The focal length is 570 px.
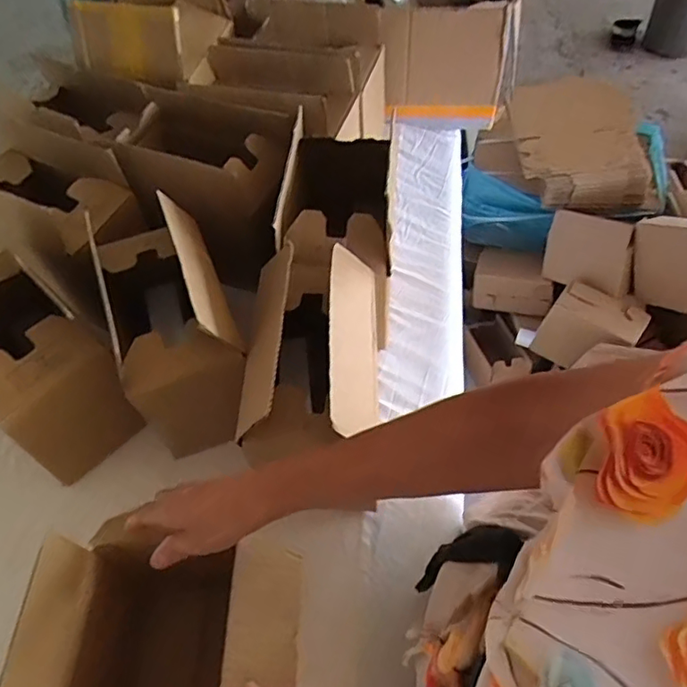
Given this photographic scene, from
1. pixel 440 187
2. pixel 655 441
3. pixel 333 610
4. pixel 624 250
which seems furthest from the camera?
pixel 624 250

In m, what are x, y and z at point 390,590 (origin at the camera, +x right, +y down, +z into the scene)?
(0.051, 0.264, 0.603)

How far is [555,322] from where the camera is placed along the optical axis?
1.269m

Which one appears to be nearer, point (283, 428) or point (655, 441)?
point (655, 441)

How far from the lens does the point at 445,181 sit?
3.352 feet

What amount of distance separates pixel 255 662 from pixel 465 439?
243mm

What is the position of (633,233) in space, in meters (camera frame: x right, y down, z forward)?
(0.623, -0.235, 1.215)

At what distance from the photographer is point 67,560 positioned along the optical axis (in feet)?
1.436

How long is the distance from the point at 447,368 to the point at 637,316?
2.170ft

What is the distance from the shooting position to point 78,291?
0.740m

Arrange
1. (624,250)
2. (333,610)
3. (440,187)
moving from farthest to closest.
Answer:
1. (624,250)
2. (440,187)
3. (333,610)

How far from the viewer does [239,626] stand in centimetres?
44.1

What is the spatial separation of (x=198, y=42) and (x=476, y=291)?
858mm

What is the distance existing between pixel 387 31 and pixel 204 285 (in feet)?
2.043

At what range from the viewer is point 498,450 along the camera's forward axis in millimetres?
355

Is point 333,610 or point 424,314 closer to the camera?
point 333,610

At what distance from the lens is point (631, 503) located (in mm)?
237

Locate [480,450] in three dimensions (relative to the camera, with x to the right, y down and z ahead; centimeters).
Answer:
(8.7, 6.8, 36.0)

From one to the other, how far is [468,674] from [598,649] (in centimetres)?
13.5

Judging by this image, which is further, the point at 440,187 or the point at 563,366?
the point at 563,366

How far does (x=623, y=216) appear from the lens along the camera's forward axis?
53.46 inches

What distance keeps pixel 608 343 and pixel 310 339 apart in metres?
0.790

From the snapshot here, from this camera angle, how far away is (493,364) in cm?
140.6
